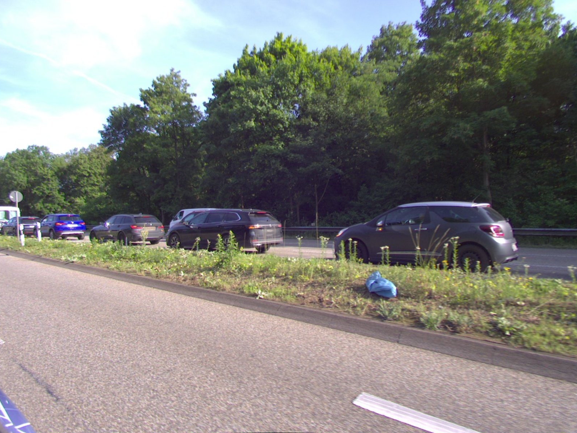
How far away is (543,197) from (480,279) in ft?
57.4

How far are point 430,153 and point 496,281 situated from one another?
1463cm

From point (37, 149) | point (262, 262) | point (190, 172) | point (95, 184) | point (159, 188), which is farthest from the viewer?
point (37, 149)

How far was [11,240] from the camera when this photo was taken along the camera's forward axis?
68.1ft

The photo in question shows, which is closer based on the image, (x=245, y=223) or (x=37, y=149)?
(x=245, y=223)

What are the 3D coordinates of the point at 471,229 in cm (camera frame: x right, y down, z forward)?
(349, 24, 696)

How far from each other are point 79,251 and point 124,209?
42.8 m

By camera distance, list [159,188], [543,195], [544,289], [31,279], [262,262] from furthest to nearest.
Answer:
[159,188]
[543,195]
[31,279]
[262,262]
[544,289]

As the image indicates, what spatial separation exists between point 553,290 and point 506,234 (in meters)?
2.21

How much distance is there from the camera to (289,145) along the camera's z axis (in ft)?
83.8

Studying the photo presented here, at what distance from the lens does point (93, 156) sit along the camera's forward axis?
65.4m

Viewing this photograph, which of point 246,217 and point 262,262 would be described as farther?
point 246,217

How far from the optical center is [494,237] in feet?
22.3

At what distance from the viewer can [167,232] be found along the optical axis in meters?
13.3

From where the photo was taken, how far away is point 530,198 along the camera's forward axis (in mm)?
19887

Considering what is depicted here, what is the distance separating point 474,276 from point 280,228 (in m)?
6.81

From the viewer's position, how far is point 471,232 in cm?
694

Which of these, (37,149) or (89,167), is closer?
(89,167)

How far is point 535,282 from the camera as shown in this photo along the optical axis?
508 cm

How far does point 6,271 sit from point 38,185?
219ft

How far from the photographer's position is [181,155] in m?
38.0

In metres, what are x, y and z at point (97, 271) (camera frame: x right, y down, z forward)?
(-5.36, 1.51, 9.92)

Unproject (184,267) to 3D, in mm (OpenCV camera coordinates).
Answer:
(-2637, 1247, 9047)
